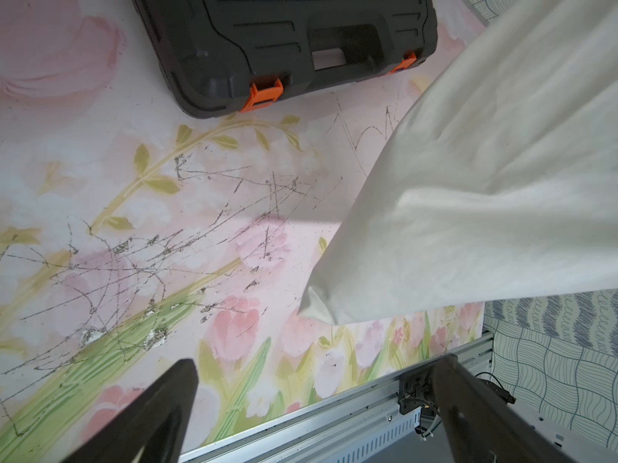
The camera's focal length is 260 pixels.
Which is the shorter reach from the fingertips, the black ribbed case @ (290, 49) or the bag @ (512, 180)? I'd say the bag.
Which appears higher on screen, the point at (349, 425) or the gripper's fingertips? The gripper's fingertips are higher in the picture.
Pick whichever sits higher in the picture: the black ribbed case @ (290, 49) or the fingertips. The black ribbed case @ (290, 49) is higher in the picture.
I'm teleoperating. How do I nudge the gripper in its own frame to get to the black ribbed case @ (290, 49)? The gripper should go 2.3 cm to the left, 11.6 cm up and 22.4 cm forward.
